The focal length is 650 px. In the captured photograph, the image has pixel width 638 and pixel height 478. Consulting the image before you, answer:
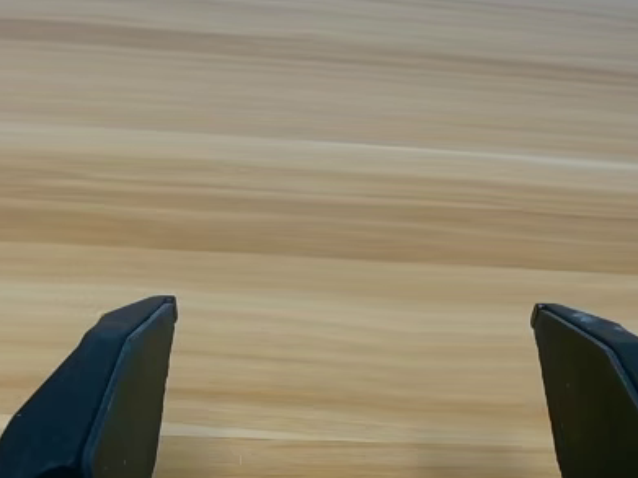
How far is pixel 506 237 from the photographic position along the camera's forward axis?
24.6 cm

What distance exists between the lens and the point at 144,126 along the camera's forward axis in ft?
0.956

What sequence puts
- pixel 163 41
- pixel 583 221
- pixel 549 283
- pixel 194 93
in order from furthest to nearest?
1. pixel 163 41
2. pixel 194 93
3. pixel 583 221
4. pixel 549 283

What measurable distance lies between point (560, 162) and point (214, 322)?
188 millimetres

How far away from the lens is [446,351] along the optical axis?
192 millimetres

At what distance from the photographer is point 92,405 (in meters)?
0.081

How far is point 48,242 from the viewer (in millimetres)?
217

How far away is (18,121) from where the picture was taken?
0.935ft

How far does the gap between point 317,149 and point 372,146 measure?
2.6 cm

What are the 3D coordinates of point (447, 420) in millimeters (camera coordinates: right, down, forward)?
(35, 49, 171)

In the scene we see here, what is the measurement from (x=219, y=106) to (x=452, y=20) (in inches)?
8.79

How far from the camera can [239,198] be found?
250 mm

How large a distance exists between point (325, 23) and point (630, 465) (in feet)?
1.271

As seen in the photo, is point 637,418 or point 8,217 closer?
point 637,418

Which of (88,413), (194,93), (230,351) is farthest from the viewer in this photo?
(194,93)

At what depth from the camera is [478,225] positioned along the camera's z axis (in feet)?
0.821

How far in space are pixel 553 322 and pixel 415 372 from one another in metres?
0.076

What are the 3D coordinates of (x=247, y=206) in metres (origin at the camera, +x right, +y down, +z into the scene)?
(-0.027, -0.012, 0.246)

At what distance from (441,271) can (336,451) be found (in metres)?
0.086

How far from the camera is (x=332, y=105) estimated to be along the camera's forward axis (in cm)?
32.8

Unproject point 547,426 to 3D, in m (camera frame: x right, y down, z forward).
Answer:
(0.062, 0.051, 0.172)

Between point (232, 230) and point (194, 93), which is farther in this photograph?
point (194, 93)

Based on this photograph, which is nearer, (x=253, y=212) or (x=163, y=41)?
(x=253, y=212)
